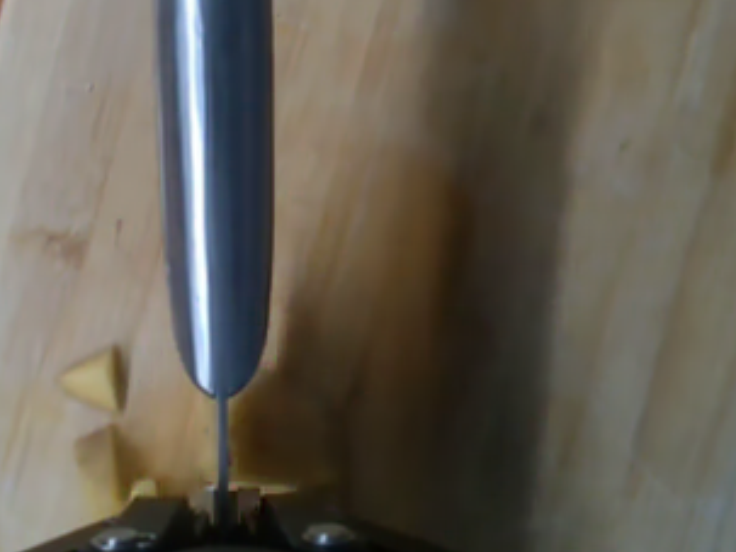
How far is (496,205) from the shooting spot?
30.4 centimetres

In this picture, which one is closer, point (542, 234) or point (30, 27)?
point (30, 27)

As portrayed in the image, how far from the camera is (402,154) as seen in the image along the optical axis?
11.77 inches

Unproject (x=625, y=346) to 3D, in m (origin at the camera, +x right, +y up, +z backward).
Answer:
(0.070, -0.019, -0.312)

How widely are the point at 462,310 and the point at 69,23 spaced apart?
0.432 feet

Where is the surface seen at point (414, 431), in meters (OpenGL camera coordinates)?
(0.012, -0.043, -0.309)

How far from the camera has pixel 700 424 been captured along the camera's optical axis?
1.041 feet

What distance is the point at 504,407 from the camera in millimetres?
311

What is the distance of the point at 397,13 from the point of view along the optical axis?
0.965 feet

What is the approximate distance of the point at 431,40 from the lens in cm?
29.6

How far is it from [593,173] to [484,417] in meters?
0.07

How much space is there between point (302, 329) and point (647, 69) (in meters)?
0.12

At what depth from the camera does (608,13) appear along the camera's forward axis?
0.30 meters

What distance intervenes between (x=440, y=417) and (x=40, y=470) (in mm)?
111

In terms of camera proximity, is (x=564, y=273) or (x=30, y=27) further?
(x=564, y=273)

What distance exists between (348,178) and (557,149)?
0.187 ft

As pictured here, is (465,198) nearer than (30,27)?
No

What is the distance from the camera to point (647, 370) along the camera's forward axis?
0.31 m

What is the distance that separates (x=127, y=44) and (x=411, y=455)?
0.448 feet

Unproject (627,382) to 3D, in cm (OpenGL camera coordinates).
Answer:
(7.0, -2.9, -31.4)

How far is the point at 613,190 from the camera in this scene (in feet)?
1.01
